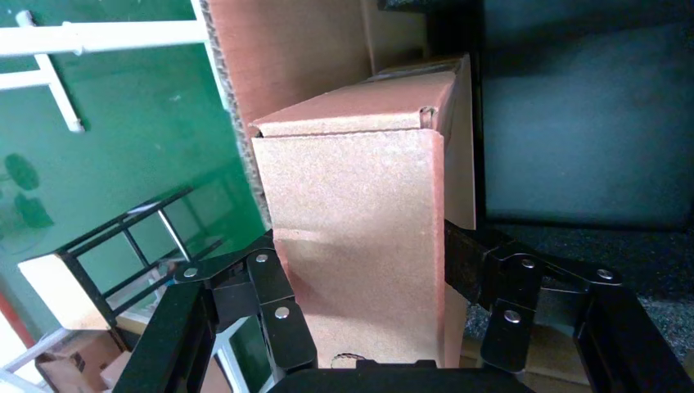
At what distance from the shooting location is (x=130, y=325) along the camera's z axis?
1326 millimetres

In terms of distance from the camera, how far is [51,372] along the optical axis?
1.215 meters

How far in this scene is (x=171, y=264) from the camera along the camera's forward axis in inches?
63.09

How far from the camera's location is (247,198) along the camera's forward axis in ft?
4.429
